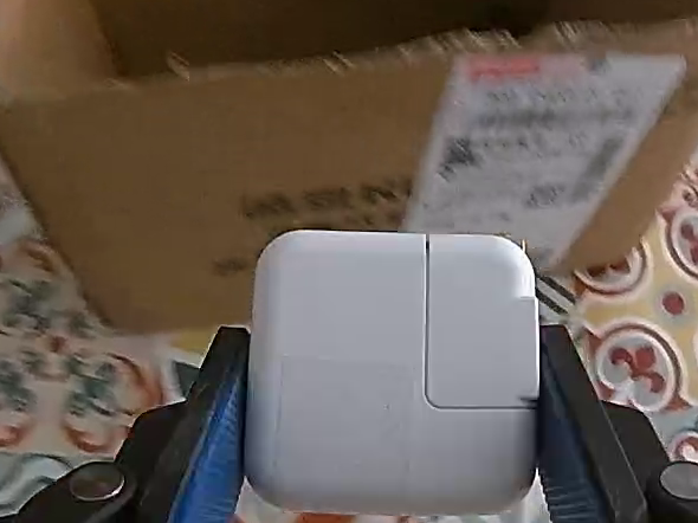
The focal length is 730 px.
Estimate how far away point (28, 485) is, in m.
0.248
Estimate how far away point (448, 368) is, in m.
0.103
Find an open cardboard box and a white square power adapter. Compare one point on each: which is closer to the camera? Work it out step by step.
Open cardboard box: at (328, 23), depth ≈ 36.1 cm
White square power adapter: at (395, 372), depth ≈ 10.2 cm
Comparison: 10.2 < 36.1
Closer: white square power adapter
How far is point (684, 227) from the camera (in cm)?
33.5
